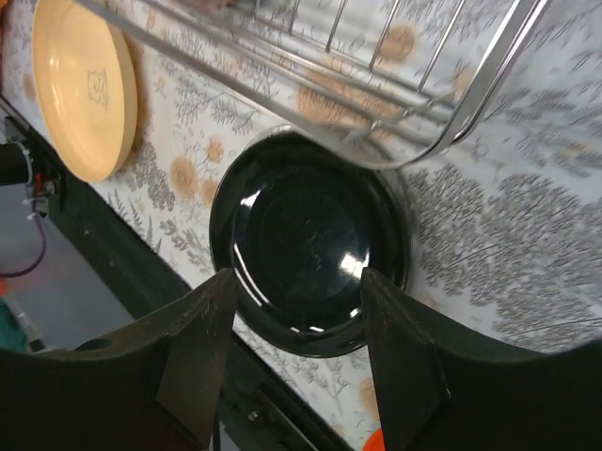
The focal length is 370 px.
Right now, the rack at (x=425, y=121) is 12 centimetres from the gripper tips.
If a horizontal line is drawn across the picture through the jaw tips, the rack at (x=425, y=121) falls above it.
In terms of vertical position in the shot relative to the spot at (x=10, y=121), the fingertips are further down.
